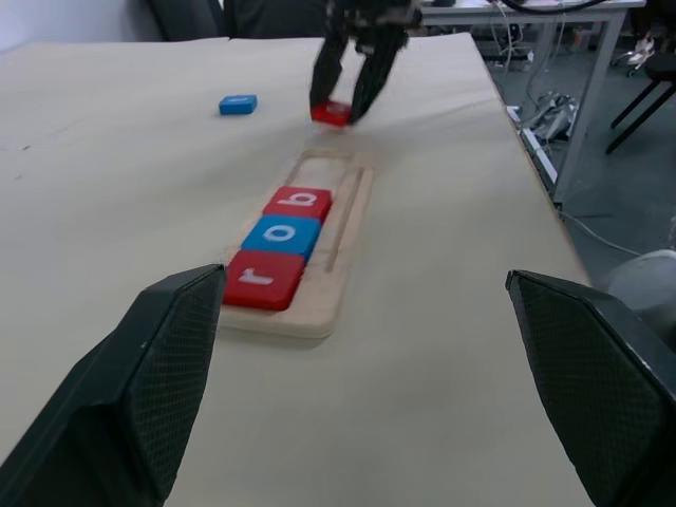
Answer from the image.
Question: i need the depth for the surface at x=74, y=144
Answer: 33.3 cm

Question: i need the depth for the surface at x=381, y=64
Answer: 28.6 cm

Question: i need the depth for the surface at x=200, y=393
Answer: 8.5 cm

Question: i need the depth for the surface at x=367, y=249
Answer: 20.9 cm

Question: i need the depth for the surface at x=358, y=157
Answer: 26.2 cm

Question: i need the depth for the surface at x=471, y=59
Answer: 48.5 cm

